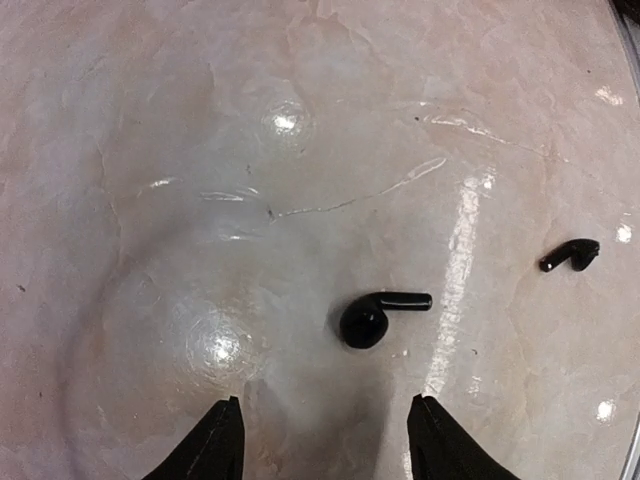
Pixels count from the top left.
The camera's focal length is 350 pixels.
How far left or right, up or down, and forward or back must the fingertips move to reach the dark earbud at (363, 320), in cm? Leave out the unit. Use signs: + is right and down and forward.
1.3, -1.4, 2.7
